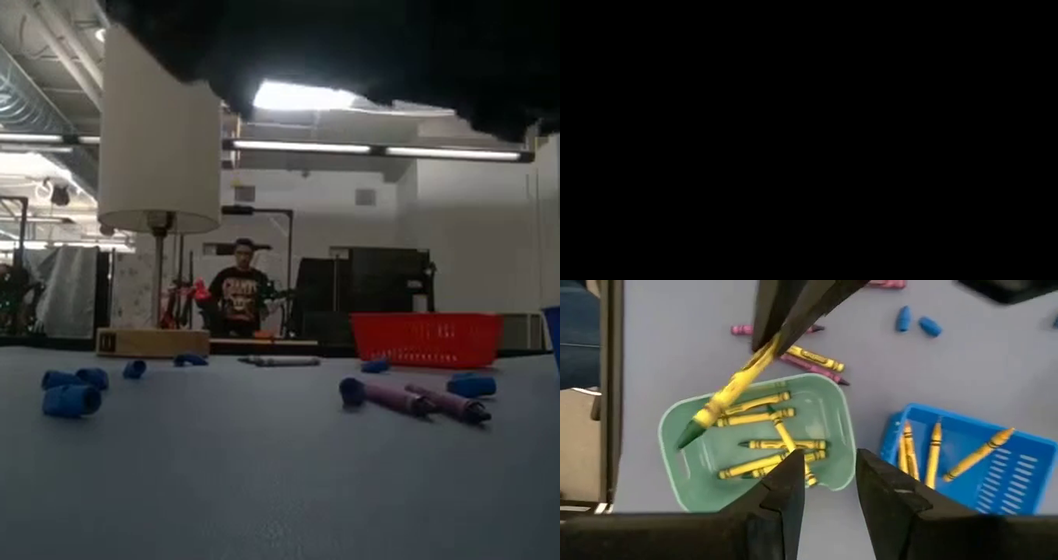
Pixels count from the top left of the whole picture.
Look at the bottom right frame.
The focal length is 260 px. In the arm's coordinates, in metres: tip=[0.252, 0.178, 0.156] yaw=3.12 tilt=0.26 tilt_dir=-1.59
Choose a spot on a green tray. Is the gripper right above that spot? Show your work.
Green tray: at (832, 420)
Spot straight below the gripper: (819, 421)
Gap right in the picture ~ 0.014 m
Gap up in the picture ~ 0.001 m
Picture right, in the arm's axes = (cos(yaw), sin(yaw)) = (cos(3.12), sin(3.12)) = (-1.000, 0.022)
Picture up, in the arm's axes = (-sin(yaw), cos(yaw)) = (-0.022, -1.000)
Move = gap right * picture right + gap up * picture up = 0.014 * (-1.000, 0.022) + 0.001 * (-0.022, -1.000) = (-0.014, -0.001) m
Goal = tip + move = (0.252, 0.178) + (-0.014, -0.001) = (0.238, 0.177) m
Length of the move = sqrt((-0.014)**2 + (-0.001)**2) = 0.014 m
Lined up (within 0.02 m)? 0.014 < 0.02, so yes
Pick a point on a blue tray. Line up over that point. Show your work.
Blue tray: at (1019, 478)
Spot straight below the gripper: (819, 421)
Gap right in the picture ~ 0.200 m
Gap up in the picture ~ -0.055 m
Picture right, in the arm's axes = (cos(yaw), sin(yaw)) = (cos(3.12), sin(3.12)) = (-1.000, 0.022)
Picture up, in the arm's axes = (-sin(yaw), cos(yaw)) = (-0.022, -1.000)
Move = gap right * picture right + gap up * picture up = 0.200 * (-1.000, 0.022) + (-0.055) * (-0.022, -1.000) = (-0.199, 0.059) m
Goal = tip + move = (0.252, 0.178) + (-0.199, 0.059) = (0.053, 0.237) m
Length of the move = sqrt((-0.199)**2 + 0.059**2) = 0.208 m
Lined up to begin with (within 0.02 m)? 0.208 >= 0.02, so no
